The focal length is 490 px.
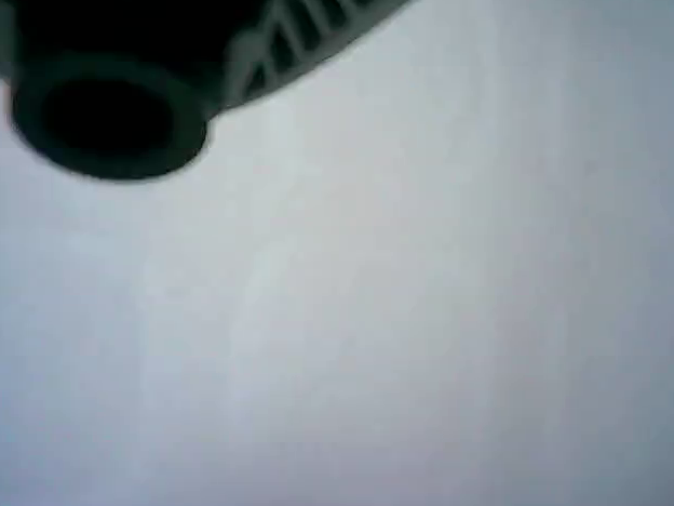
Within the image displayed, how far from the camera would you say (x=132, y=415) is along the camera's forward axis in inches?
10.19

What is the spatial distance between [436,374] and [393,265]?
0.062m

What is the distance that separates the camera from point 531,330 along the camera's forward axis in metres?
0.251

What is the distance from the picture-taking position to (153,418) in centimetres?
25.9

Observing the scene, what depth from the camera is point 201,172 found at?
9.27 inches

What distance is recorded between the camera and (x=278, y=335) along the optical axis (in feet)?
0.824

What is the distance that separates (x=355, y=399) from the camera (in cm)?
25.8

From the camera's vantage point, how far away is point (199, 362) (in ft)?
0.832

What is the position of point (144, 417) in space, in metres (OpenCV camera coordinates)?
(-0.101, 0.086, 0.259)

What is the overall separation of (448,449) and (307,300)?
0.362 ft

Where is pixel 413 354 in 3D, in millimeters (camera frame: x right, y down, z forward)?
(39, 52, 253)

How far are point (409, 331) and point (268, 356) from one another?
0.074 meters

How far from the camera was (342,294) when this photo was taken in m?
0.247
